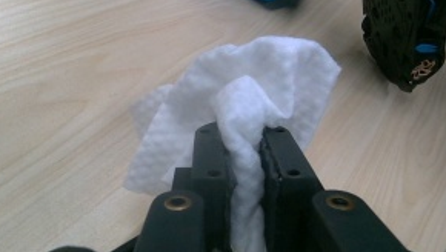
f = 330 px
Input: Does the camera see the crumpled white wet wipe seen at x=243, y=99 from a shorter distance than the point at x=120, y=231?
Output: yes
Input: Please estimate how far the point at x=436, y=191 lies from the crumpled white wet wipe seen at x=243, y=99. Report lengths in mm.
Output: 182 mm
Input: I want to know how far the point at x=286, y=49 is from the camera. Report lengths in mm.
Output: 99 mm
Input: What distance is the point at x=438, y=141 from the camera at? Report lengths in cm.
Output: 25.0 cm
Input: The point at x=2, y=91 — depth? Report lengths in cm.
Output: 15.3 cm
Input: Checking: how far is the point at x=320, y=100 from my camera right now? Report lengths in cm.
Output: 11.1 cm
